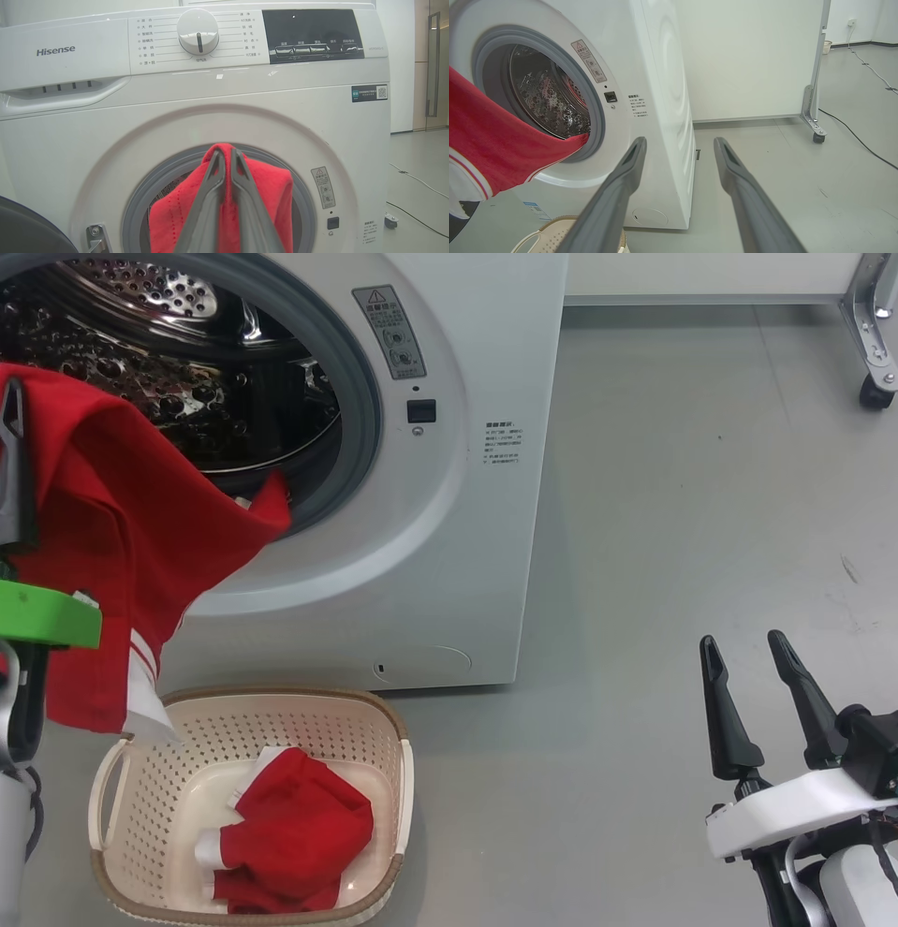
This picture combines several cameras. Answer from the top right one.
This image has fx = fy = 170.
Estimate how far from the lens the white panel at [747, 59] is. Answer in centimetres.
78.1 centimetres
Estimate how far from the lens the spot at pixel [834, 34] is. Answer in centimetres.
228.8 centimetres
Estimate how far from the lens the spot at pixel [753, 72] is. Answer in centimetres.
80.4 centimetres
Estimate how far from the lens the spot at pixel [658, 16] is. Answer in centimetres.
34.2 centimetres
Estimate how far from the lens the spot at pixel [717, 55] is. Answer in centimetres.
79.2 centimetres
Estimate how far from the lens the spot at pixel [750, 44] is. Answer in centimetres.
74.7 centimetres
